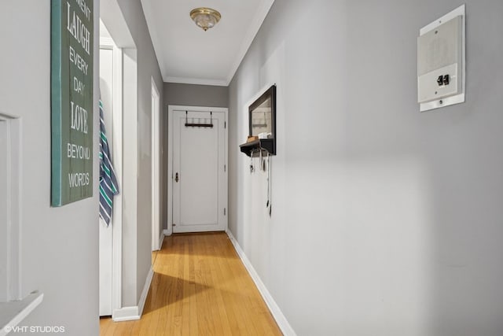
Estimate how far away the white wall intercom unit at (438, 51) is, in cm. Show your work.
Edge pixels: (463, 4), (420, 111)
Actual size ~ 32.3 cm
Size in pixels = sqrt((463 - 420)**2 + (111 - 4)**2) = 115 px
Focal length ~ 300 px
Depth = focal length * actual size / size in pixels = 300 * 32.3 / 115 = 84.3 cm
